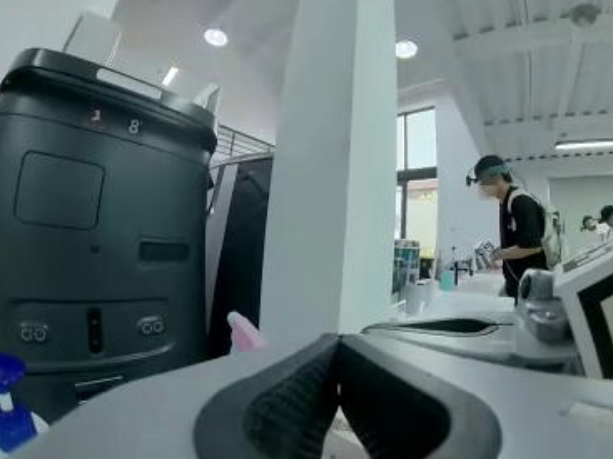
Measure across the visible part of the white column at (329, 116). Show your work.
Real span ≈ 28.5 cm
Edges: (279, 113), (394, 121)
Span in the image = sqrt((394 - 279)^2 + (121 - 113)^2) = 115 px
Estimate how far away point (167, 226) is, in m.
0.490
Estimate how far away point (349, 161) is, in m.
0.454
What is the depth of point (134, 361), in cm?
39.9
